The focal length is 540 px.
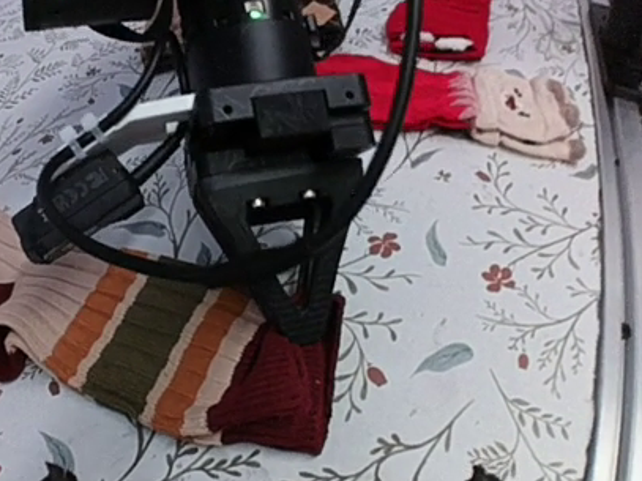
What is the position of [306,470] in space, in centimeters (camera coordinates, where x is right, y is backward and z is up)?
(-0.4, -20.3, -9.3)

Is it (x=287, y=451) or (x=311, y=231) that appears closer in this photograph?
(x=287, y=451)

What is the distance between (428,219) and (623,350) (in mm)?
129

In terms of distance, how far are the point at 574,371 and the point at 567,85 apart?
10.53 inches

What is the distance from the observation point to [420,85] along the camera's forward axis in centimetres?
37.6

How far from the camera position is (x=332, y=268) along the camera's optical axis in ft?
0.731

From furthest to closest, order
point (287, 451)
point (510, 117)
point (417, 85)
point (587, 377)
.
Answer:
point (417, 85)
point (510, 117)
point (587, 377)
point (287, 451)

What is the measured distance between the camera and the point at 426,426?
0.710 feet

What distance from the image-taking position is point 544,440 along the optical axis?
20.9 cm

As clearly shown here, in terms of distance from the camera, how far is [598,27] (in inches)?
18.43

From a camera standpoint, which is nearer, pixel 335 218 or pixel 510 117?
pixel 335 218

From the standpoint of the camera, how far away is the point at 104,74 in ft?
1.366

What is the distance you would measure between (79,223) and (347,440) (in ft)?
0.457

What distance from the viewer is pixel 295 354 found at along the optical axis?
0.714ft

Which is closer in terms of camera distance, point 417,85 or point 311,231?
point 311,231

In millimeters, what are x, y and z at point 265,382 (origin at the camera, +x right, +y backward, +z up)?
(-21, -206, -56)

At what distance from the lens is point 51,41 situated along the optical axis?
47.6cm

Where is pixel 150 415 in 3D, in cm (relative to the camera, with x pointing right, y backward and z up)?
(-6.9, -20.7, -7.3)

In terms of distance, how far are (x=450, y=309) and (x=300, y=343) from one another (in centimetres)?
8.0

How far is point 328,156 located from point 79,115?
25.9 centimetres

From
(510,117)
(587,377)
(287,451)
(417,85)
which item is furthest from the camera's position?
(417,85)

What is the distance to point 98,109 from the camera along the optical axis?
1.250 ft

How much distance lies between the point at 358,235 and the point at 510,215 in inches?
3.59
